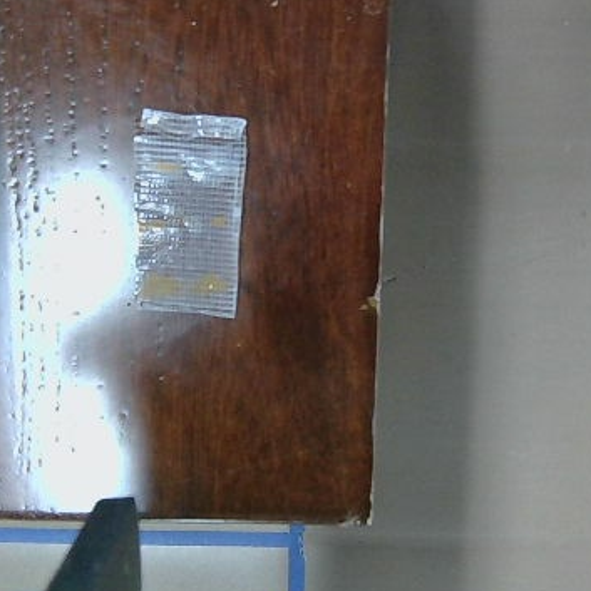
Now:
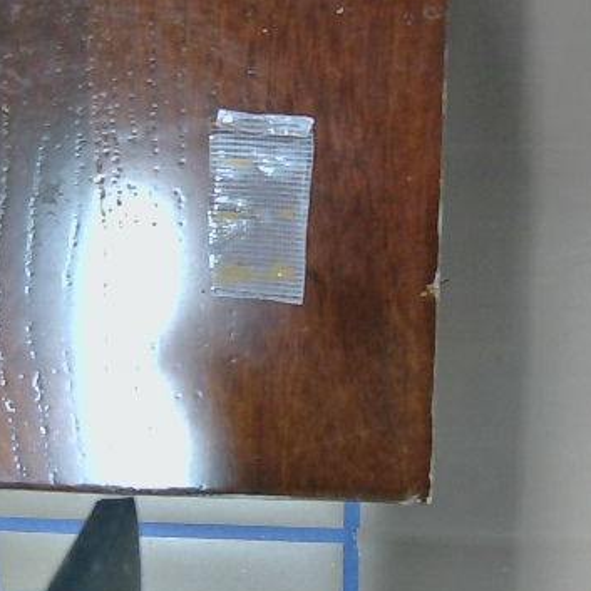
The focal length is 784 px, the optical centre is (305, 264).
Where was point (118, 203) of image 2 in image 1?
[34, 209]
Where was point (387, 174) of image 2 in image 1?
[325, 180]
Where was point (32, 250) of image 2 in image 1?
out of view
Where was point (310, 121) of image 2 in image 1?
[243, 122]
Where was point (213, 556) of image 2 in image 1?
[154, 563]
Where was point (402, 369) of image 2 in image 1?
[342, 385]
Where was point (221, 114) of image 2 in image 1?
[146, 114]
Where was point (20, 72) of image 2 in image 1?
out of view
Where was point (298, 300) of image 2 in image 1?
[231, 314]
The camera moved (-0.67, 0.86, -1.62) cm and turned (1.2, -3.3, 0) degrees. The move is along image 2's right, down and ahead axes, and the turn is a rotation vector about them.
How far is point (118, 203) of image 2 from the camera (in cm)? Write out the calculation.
Same point in image 1: (34, 209)
Lens distortion: small
With the camera's turn undone = (34, 209) rotated by (-1.2, 3.3, 0) degrees = (84, 226)
Disparity in x = 84 - 118 = -34 px
Pixels from centre = 84 - 305 = -221 px
Depth = (focal length * move right - pixels from centre * move ahead) / disparity = (784 * (-0.67) - (-221) * (-1.62)) / (-34) = (-525.28 - 358.02) / (-34) = -883.3 / (-34) = 26.0 cm
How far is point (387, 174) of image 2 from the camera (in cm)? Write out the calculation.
Same point in image 1: (325, 180)
Lens distortion: small
With the camera's turn undone = (325, 180) rotated by (-1.2, 3.3, 0) degrees = (370, 196)
Disparity in y = 196 - 174 = 22 px
Pixels from centre = 196 - 264 = -68 px
Depth = (focal length * move down - pixels from centre * move ahead) / disparity = (784 * 0.86 - (-68) * (-1.62)) / 22 = (674.24 - 110.16) / 22 = 564.08 / 22 = 25.6 cm
